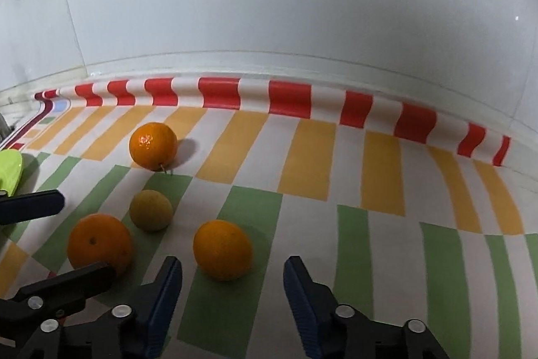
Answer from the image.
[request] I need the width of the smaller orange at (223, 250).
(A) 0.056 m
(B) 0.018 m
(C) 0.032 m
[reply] (C) 0.032 m
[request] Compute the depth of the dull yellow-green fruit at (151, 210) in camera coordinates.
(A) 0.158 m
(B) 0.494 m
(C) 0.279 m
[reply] (A) 0.158 m
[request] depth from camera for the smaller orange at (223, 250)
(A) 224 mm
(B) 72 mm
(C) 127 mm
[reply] (C) 127 mm
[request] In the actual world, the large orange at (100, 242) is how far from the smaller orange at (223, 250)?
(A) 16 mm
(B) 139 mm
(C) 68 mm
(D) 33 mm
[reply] (C) 68 mm
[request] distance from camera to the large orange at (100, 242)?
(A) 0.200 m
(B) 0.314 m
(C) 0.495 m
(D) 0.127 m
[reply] (D) 0.127 m
